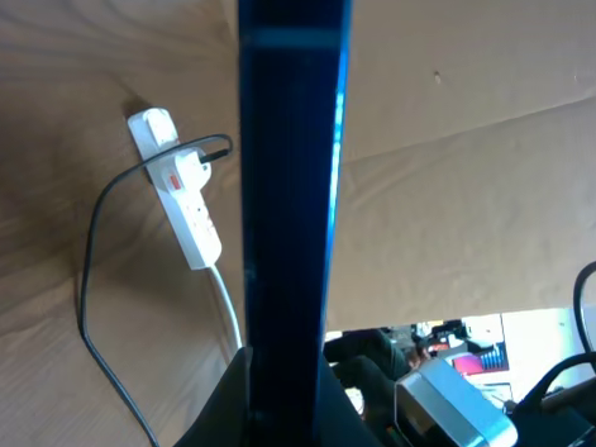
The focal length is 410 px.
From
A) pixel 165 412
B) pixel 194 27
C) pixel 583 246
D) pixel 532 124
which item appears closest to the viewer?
pixel 165 412

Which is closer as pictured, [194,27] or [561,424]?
[561,424]

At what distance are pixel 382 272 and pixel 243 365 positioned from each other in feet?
2.924

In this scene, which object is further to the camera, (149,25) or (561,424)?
(149,25)

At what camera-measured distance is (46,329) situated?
0.322m

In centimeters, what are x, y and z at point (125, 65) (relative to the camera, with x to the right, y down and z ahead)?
(-21.1, -19.4, 49.4)

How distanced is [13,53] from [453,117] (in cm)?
69.2

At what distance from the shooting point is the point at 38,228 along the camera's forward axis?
0.335 metres

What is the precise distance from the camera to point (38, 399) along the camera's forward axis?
0.305m

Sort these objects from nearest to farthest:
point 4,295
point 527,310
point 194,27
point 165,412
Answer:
1. point 4,295
2. point 165,412
3. point 194,27
4. point 527,310

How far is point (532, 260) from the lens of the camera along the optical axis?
0.833m

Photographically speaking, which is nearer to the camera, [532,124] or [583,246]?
[532,124]

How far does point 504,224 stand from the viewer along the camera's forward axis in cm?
82.2

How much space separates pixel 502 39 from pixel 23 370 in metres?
0.807

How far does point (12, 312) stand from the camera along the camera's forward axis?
30.0cm

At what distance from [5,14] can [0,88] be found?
0.247ft

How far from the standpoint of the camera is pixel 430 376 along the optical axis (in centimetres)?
16.8

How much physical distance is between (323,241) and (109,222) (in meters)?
0.411

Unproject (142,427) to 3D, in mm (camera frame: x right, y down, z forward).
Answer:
(-153, 200, 396)

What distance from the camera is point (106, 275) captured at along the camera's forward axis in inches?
15.59

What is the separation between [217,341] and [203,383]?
0.207 feet

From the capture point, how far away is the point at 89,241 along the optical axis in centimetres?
38.1

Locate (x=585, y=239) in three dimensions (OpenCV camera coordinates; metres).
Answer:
(0.540, 0.031, 0.788)
